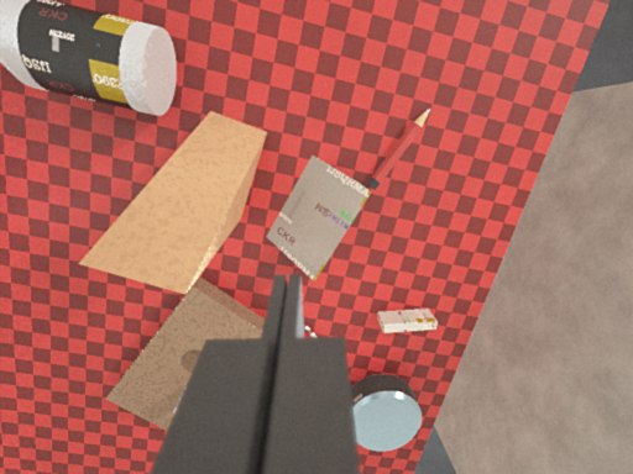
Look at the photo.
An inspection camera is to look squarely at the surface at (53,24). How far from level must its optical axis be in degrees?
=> 67°.
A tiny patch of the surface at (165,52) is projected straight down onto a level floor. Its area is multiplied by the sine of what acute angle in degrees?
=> 0°.
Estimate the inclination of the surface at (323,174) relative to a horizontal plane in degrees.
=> 43°.
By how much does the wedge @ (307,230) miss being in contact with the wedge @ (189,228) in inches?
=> 1.2 in.
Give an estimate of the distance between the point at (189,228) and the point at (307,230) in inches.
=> 4.9 in.
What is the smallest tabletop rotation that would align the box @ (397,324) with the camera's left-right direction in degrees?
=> 3°.
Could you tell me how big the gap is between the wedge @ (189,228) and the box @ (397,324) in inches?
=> 7.0 in.
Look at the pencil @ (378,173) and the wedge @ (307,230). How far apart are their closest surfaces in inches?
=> 0.2 in.
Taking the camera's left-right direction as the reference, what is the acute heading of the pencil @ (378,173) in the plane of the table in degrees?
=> 55°.
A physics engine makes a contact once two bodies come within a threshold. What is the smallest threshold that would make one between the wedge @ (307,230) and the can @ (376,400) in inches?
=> 6.2 in.
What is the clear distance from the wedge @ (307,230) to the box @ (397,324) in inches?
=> 3.7 in.
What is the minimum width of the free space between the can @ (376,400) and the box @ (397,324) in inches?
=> 2.7 in.
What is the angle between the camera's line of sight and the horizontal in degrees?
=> 73°.
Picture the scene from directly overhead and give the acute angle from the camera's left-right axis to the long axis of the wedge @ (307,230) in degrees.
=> 60°.
